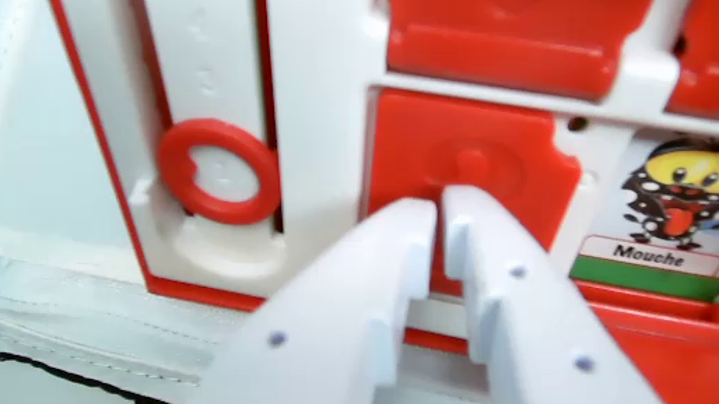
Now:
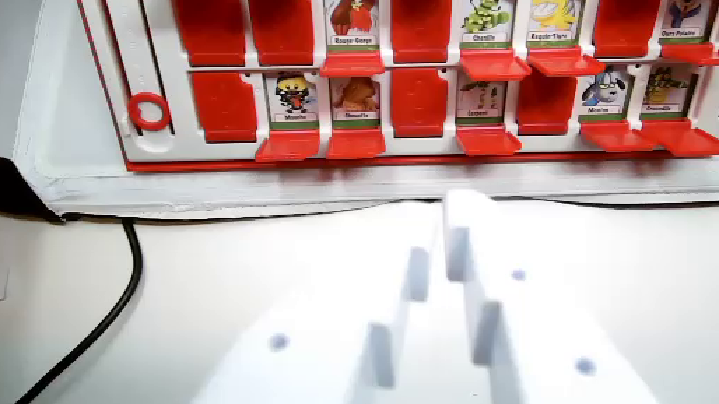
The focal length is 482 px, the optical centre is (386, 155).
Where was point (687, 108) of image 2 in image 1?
out of view
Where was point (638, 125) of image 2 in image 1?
out of view
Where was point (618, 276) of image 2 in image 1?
out of view
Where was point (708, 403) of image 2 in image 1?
out of view
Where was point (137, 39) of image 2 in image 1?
out of view
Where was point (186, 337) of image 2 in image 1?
out of view
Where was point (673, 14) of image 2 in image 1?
out of view
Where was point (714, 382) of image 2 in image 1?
out of view
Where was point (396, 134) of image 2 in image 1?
out of view
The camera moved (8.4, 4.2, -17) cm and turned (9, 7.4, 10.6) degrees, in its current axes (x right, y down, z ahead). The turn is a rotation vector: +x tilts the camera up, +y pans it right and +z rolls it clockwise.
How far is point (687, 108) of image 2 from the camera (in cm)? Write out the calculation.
Same point in image 1: out of view, so can't triangulate
Depth by eye ≈ 25.5 cm
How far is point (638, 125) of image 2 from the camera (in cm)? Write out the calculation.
Same point in image 1: out of view, so can't triangulate
Depth by eye ≈ 25.4 cm
